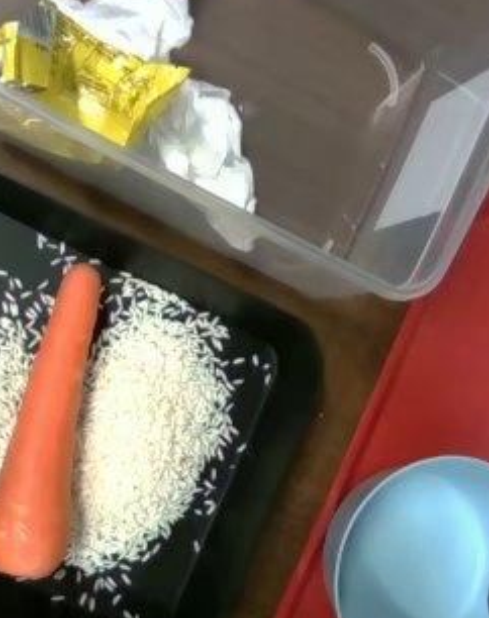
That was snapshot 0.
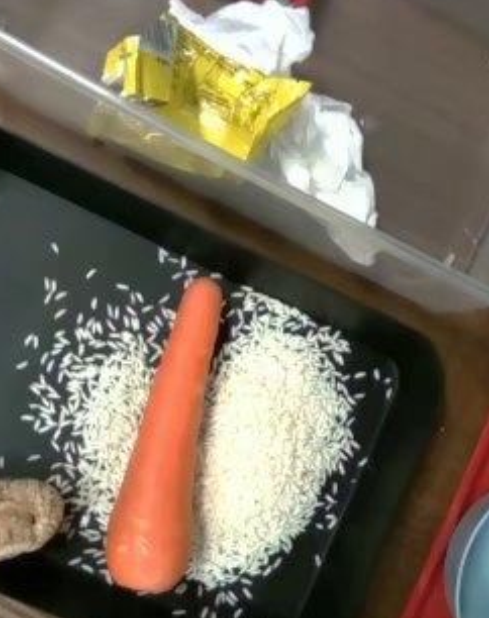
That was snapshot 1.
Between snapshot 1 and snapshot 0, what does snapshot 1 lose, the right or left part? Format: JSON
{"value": "right"}
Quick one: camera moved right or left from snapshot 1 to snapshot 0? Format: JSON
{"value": "right"}
